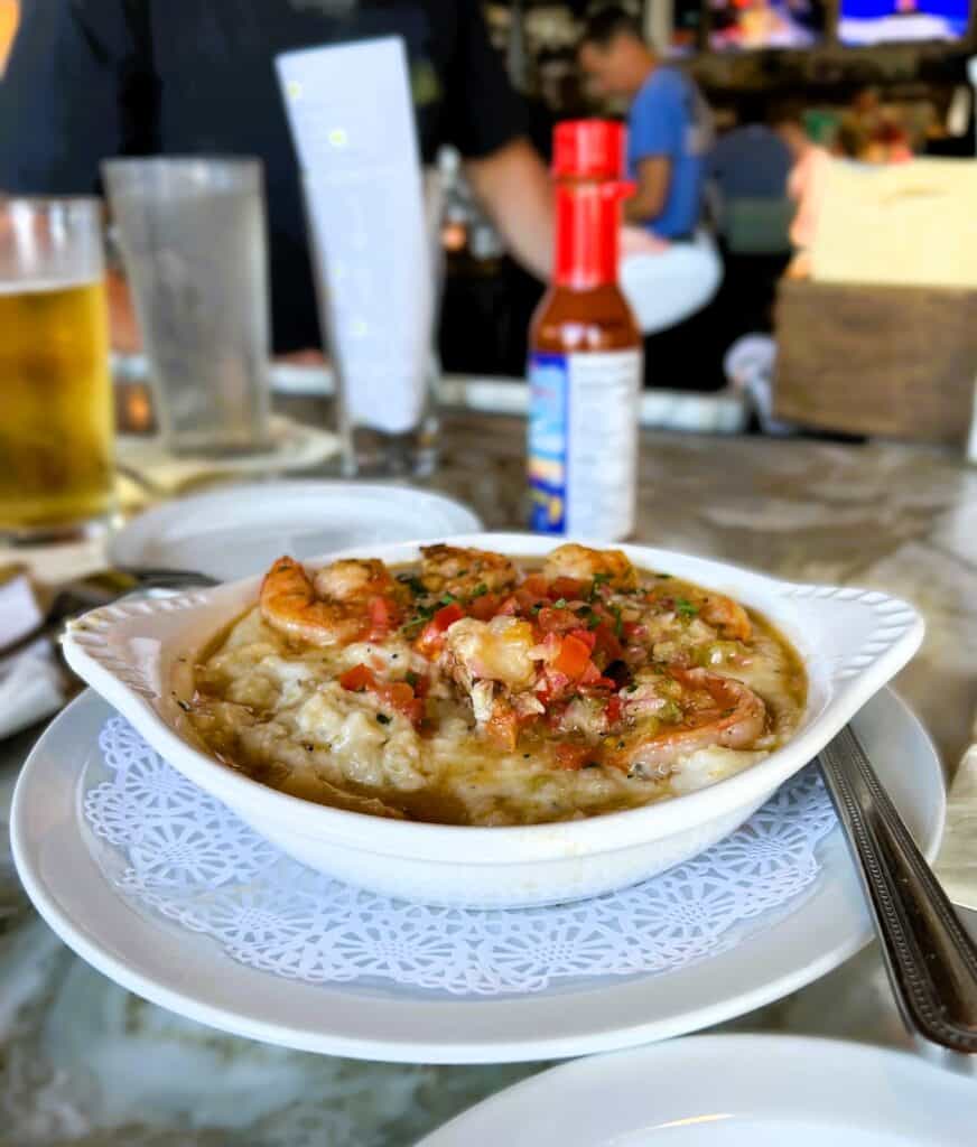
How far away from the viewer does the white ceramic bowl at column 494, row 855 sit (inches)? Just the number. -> 16.6
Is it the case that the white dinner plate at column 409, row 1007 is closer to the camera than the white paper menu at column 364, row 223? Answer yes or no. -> Yes
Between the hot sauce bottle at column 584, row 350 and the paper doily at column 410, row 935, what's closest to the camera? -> paper doily
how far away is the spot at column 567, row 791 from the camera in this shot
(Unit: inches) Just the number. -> 18.2
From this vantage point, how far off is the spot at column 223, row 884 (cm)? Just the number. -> 46.6
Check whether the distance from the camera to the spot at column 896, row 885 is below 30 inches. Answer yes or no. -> Yes
